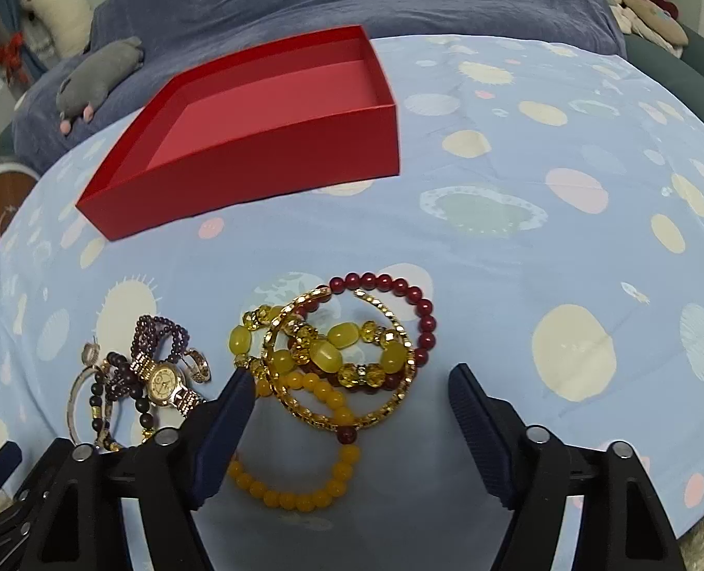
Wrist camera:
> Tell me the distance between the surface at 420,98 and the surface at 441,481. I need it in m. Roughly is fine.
0.28
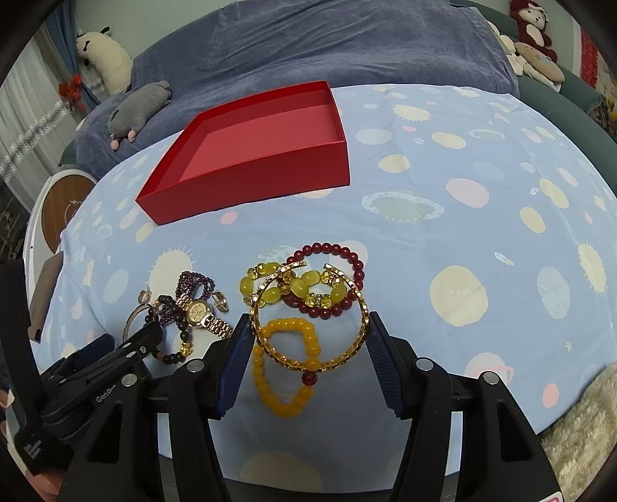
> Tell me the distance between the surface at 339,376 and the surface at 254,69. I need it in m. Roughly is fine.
1.26
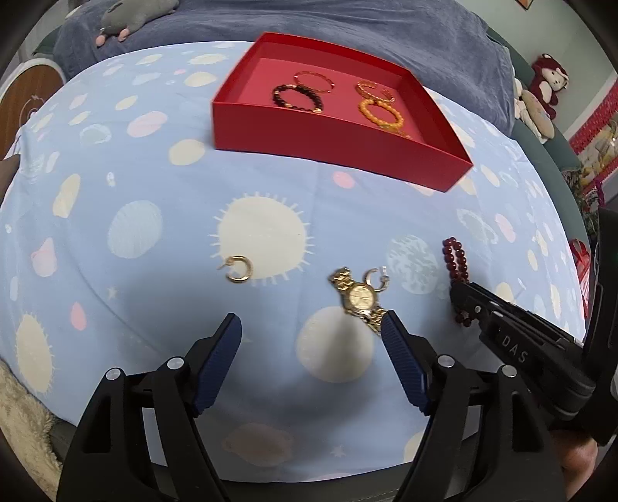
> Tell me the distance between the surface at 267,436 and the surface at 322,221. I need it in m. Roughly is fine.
0.15
